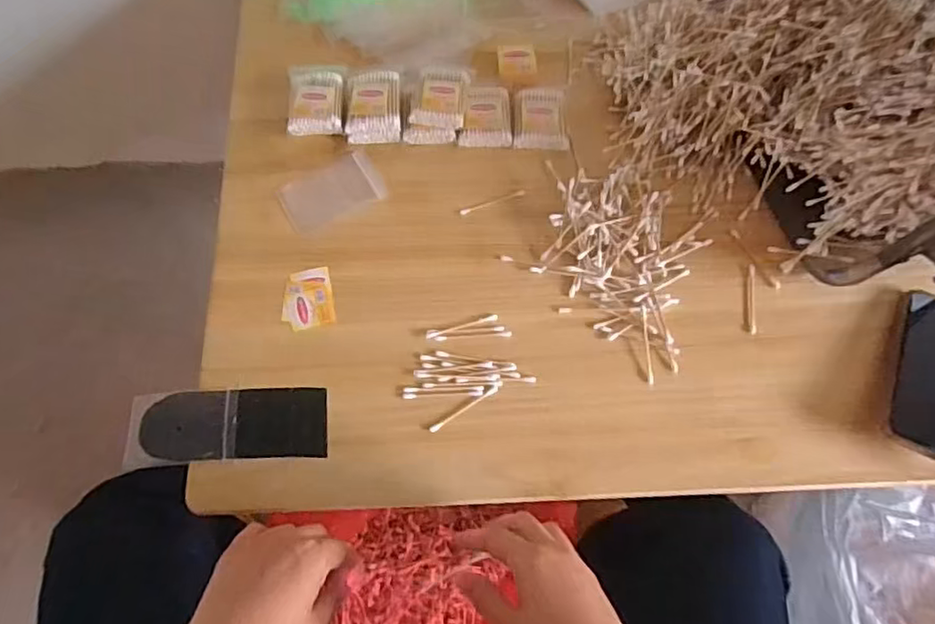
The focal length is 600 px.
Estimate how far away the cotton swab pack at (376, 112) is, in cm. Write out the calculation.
Opposite edges: (372, 70), (372, 144)
Actual size ≈ 8.2 cm
Size in the image = 144 - 70 = 74 px
Depth = focal length * actual size / size in the image = 600 * 8.2 / 74 = 66.5 cm
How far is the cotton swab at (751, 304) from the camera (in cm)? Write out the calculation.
Opposite edges: (750, 265), (750, 335)
Actual size ≈ 6.7 cm
Size in the image = 335 - 265 = 70 px
Depth = focal length * actual size / size in the image = 600 * 6.7 / 70 = 57.4 cm
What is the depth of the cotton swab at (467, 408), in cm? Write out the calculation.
Opposite edges: (428, 430), (500, 383)
Actual size ≈ 7.7 cm
Size in the image = sqrt((500 - 428)^2 + (430 - 383)^2) = 86 px
Depth = focal length * actual size / size in the image = 600 * 7.7 / 86 = 53.7 cm
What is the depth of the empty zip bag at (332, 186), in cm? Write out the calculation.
Opposite edges: (287, 215), (377, 170)
Actual size ≈ 10.8 cm
Size in the image = sqrt((377 - 287)^2 + (215 - 170)^2) = 101 px
Depth = focal length * actual size / size in the image = 600 * 10.8 / 101 = 64.2 cm
